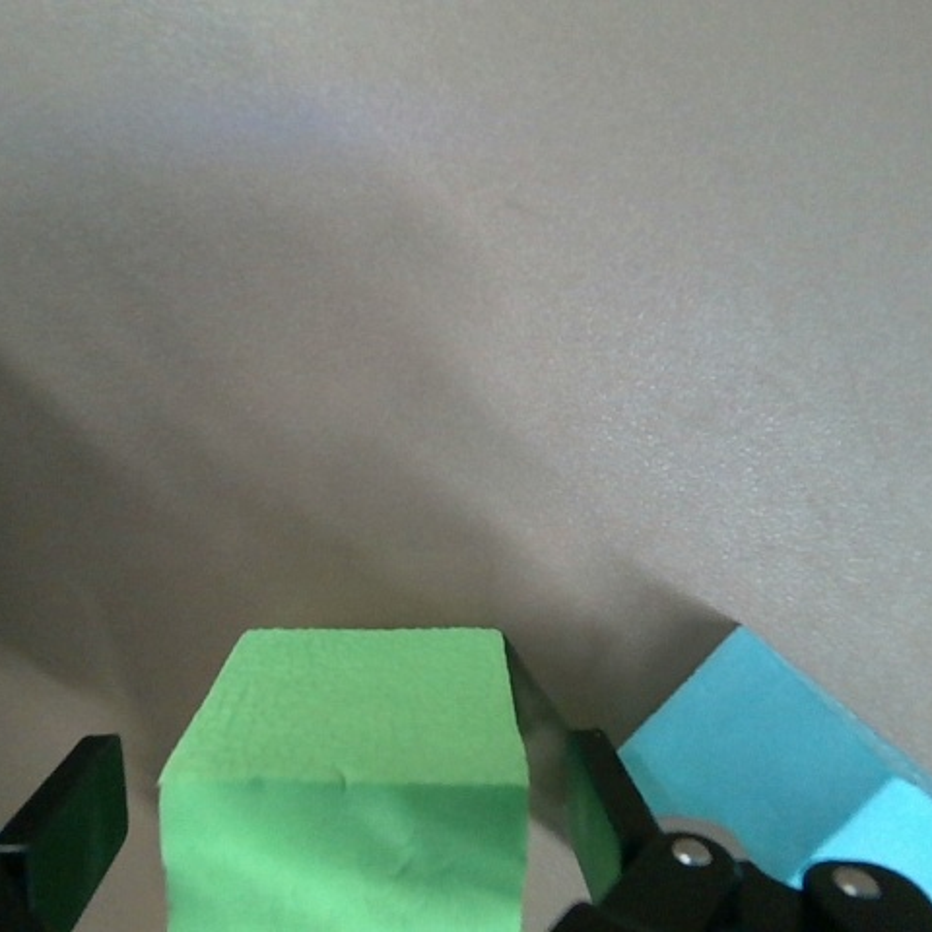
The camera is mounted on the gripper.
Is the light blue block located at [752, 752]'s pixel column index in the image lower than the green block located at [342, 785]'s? no
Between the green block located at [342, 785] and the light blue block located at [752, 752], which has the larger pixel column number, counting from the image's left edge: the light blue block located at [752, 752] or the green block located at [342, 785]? the light blue block
